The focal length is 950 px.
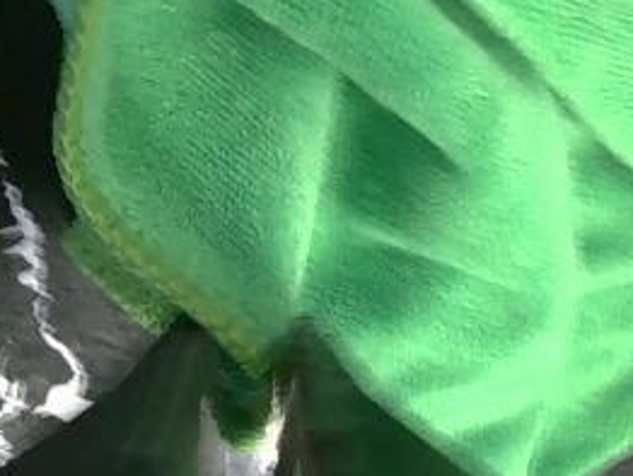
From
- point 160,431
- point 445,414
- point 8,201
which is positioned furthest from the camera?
point 445,414

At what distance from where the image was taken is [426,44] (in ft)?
0.445

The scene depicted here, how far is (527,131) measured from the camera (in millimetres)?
151

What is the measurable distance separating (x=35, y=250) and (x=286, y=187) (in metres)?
0.047

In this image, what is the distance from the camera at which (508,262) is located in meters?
0.167

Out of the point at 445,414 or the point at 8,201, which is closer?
the point at 8,201

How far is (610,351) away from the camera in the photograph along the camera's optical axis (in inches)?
8.90

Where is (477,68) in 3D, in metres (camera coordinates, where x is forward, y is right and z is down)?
(0.140, 0.024, -0.025)

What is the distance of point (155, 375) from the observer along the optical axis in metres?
0.111

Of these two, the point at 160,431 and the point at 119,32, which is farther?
the point at 119,32

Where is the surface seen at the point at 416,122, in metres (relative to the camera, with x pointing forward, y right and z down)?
(0.142, 0.015, -0.017)

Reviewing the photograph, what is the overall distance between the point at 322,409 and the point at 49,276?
7.6 cm

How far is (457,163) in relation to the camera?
0.150 meters

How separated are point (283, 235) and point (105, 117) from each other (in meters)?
0.032

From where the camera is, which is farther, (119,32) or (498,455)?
(498,455)

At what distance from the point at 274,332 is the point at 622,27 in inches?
2.82

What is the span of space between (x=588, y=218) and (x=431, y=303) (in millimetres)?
44

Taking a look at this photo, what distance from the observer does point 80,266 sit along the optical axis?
0.526 ft

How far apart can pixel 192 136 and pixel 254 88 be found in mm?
12

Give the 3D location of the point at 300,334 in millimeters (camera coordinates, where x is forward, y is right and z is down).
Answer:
(133, -2, 13)

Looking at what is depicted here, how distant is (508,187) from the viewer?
155 millimetres

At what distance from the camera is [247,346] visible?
137mm

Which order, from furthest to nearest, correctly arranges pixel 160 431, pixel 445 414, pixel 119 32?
pixel 445 414 > pixel 119 32 > pixel 160 431
